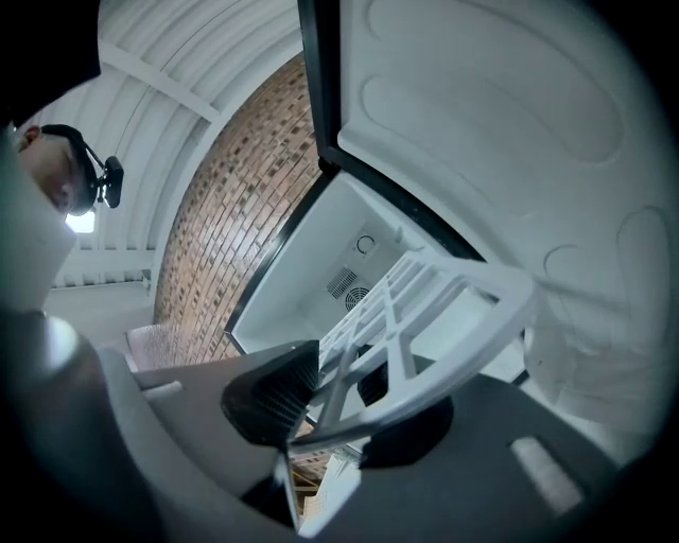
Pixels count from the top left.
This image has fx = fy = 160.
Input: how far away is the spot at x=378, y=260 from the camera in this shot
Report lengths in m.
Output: Looks like 0.399 metres.
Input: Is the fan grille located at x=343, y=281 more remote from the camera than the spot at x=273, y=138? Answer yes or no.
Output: No
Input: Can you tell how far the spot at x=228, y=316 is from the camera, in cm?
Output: Approximately 74.8 centimetres.
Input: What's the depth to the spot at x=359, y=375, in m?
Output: It's roughly 0.076 metres from the lens.
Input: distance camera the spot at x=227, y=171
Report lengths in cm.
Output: Its depth is about 73.3 centimetres.
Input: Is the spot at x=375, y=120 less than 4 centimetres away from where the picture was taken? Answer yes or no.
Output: No
